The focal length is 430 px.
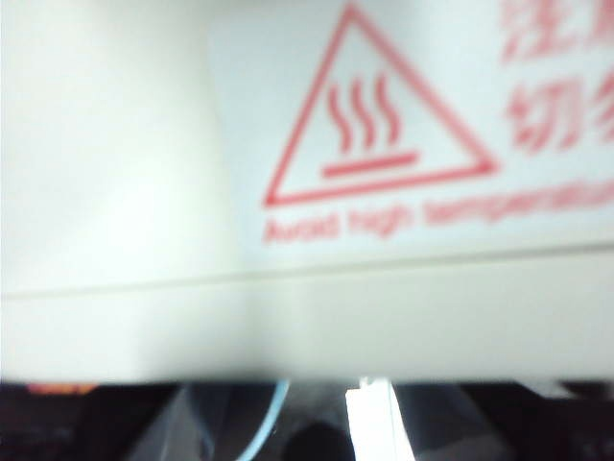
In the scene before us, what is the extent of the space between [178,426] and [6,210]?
0.044 m

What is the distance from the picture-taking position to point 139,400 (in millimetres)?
64

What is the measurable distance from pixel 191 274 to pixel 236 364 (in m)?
0.015

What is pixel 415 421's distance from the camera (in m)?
0.097

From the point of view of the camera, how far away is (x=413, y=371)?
59mm

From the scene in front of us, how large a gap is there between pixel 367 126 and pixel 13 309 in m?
0.061

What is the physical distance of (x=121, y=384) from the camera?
65 millimetres

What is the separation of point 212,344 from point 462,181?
41mm

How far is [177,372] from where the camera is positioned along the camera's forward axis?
0.213 feet

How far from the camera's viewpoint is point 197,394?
0.083 m

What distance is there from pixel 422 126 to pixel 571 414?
1.65 inches

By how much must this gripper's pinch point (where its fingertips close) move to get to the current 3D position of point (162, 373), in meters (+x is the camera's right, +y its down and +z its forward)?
(-0.023, -0.004, -0.068)

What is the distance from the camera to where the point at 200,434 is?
8.7cm

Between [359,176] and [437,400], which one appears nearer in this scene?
[359,176]

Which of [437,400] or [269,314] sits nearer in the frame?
[269,314]

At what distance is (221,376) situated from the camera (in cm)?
6.4

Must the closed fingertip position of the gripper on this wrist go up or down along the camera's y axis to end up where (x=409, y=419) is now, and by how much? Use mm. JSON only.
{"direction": "down", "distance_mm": 19}

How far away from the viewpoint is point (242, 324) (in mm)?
61

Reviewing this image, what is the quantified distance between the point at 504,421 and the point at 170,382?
0.050 metres

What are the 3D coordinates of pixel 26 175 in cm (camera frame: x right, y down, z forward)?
(-4.0, -0.8, 6.1)

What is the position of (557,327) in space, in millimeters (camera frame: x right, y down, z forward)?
(31, 12, 55)

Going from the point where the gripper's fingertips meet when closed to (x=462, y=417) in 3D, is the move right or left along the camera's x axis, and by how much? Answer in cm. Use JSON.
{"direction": "right", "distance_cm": 2.5}

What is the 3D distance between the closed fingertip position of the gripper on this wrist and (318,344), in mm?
74

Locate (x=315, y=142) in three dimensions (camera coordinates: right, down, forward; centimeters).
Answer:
(0.0, -1.1, 5.3)
